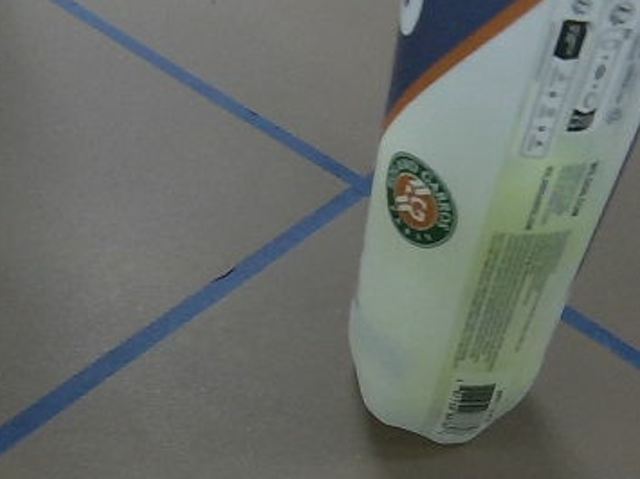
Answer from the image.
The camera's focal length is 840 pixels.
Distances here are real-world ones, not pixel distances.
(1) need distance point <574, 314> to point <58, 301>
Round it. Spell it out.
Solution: twenty-three centimetres
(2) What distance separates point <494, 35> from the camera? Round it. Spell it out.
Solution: twenty-one centimetres
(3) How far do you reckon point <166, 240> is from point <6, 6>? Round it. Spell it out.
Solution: twenty-three centimetres
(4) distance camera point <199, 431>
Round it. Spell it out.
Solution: thirty-two centimetres
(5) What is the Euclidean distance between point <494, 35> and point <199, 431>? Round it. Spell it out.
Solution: nineteen centimetres
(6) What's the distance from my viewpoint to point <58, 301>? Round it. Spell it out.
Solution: thirty-six centimetres
